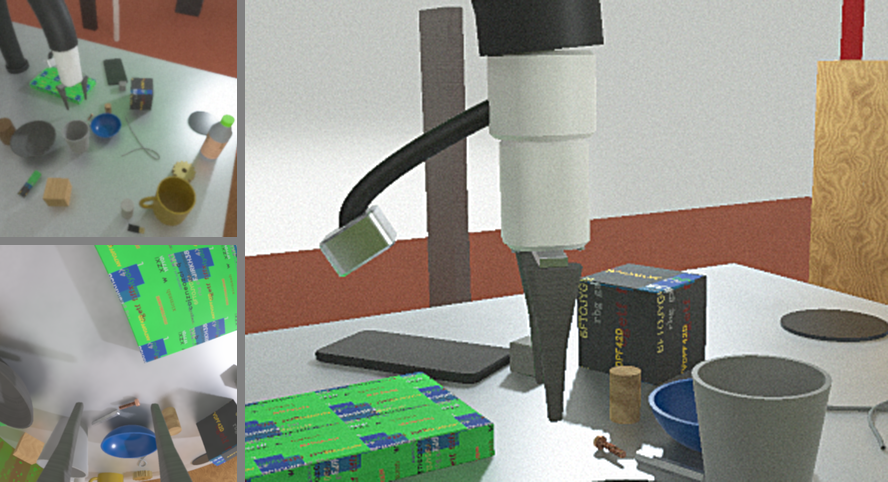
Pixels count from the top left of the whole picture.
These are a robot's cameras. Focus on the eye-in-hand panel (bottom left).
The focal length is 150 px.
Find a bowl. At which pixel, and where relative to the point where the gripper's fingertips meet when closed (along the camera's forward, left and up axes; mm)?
[129, 442], offset (107, -22, -101)

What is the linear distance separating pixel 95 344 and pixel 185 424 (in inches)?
7.72

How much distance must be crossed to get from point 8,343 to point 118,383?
14.5cm

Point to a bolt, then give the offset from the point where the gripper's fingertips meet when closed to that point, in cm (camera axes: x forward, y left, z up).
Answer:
[130, 404], offset (5.3, -1.7, -1.3)

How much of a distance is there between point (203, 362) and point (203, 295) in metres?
0.09

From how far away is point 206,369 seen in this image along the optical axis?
0.16m

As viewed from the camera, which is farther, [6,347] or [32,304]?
[6,347]

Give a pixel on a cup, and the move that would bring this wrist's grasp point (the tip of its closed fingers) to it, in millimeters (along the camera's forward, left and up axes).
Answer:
[79, 451], offset (37, 50, -77)

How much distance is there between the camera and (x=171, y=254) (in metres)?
0.08

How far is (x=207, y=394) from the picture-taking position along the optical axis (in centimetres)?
18.4

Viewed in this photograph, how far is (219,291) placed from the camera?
94 mm

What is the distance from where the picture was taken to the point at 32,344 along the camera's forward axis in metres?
0.15

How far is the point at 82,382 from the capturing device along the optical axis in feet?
0.57

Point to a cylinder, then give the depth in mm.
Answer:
(171, 420), 174 mm

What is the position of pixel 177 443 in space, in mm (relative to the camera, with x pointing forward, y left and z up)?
(255, -122, -162)

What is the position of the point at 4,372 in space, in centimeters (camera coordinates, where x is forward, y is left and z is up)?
(12.3, 12.0, -1.0)

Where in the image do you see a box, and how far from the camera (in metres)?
(225, 433), 0.165 metres

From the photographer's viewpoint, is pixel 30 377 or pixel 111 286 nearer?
pixel 111 286

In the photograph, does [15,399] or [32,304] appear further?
[15,399]

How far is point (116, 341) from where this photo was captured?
0.14 metres

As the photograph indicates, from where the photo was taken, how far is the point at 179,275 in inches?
3.58

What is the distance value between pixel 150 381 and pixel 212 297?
0.372 feet
